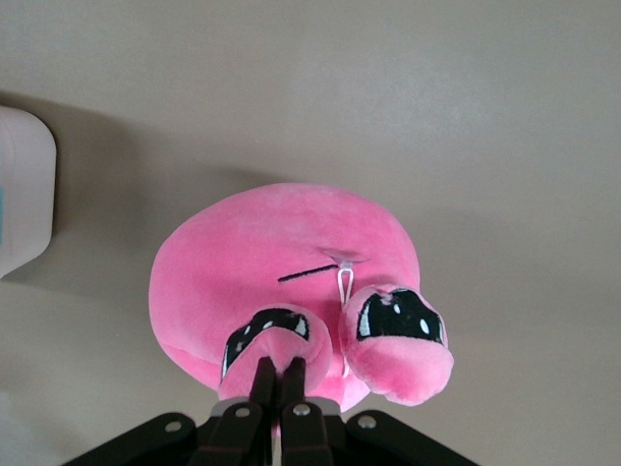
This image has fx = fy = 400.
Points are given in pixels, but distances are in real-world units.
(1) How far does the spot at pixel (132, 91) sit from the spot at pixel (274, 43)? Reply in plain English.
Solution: distance from the spot at pixel (274, 43) to the spot at pixel (132, 91) is roughly 18.2 centimetres
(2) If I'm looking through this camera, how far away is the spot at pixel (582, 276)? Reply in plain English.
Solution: The depth of the spot at pixel (582, 276) is 52.4 centimetres.
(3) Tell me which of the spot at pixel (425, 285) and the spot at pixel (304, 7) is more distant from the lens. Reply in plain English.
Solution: Between the spot at pixel (425, 285) and the spot at pixel (304, 7), the greater distance from the camera belongs to the spot at pixel (425, 285).
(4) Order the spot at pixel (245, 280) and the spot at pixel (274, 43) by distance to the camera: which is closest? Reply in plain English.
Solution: In this photo, of the spot at pixel (245, 280) and the spot at pixel (274, 43), the one closer to the camera is the spot at pixel (245, 280).
